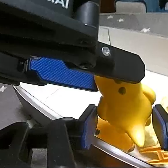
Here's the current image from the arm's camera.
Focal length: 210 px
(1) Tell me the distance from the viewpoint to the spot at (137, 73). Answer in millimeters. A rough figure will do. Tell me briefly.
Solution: 131 mm or so.
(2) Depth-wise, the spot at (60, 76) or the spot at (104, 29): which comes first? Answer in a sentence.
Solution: The spot at (60, 76) is nearer the lens.
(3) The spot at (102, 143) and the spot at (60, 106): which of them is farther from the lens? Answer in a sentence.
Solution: It's the spot at (60, 106).
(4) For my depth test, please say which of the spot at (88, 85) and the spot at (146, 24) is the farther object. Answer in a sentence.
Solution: The spot at (146, 24) is the farther one.
